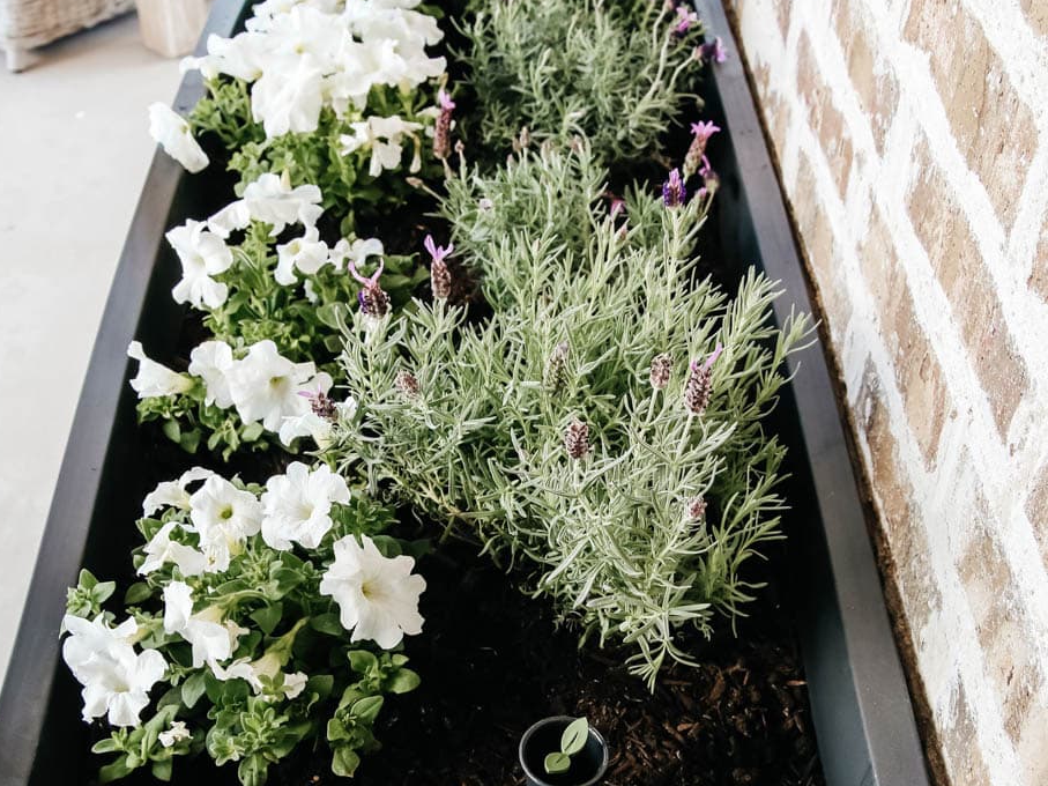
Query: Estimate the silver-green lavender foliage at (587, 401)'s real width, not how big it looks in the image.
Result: 0.32 m.
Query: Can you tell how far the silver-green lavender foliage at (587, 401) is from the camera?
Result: 1.20 m.
